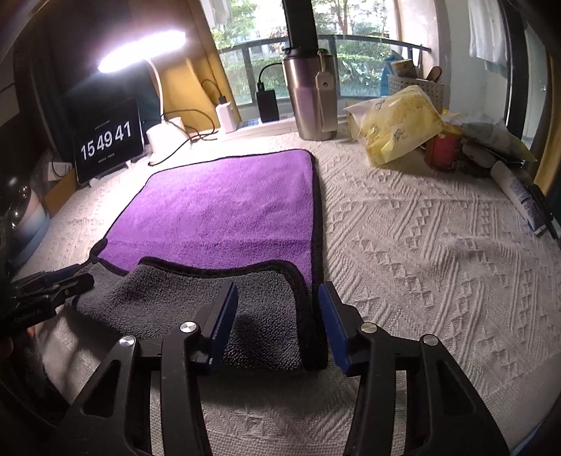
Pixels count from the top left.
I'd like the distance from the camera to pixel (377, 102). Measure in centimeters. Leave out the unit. 22.4
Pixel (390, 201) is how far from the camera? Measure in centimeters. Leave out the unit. 20.7
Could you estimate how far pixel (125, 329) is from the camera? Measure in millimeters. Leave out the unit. 115
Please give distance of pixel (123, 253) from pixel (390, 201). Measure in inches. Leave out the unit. 12.2
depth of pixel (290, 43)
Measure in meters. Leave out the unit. 0.242
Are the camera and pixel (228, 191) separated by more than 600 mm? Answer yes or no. No.
